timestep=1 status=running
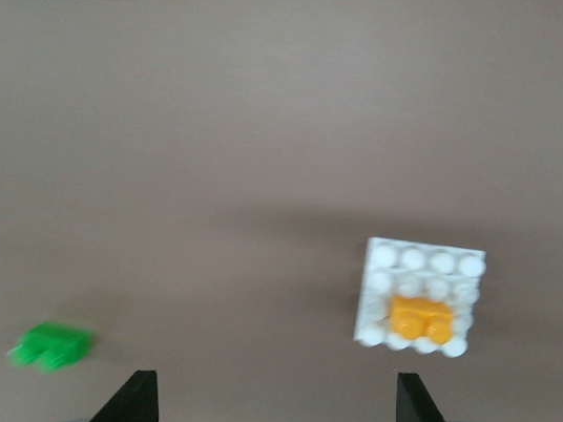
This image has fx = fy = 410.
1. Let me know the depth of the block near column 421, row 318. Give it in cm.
42.4 centimeters
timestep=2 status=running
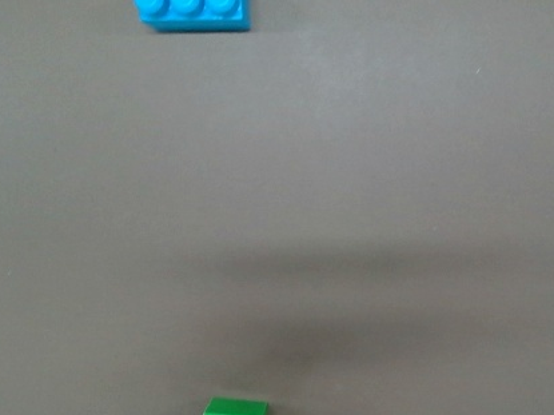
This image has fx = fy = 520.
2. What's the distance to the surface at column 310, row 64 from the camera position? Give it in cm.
52.1 centimeters
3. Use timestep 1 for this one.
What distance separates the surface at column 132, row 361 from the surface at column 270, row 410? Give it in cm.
19.0 centimeters
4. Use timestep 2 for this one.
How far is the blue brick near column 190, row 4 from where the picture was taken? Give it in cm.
48.7 centimeters
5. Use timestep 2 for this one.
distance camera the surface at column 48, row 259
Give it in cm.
58.0 centimeters
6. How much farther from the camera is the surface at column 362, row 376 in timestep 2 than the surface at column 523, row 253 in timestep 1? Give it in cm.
11.1 centimeters
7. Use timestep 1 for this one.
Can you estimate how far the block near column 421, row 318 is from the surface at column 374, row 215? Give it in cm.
12.2 centimeters
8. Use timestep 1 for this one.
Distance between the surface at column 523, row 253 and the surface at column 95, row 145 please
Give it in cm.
50.3 centimeters
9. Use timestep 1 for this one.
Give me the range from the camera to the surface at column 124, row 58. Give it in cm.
45.8 centimeters
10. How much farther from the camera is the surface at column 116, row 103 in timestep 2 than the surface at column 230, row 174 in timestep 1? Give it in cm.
8.5 centimeters
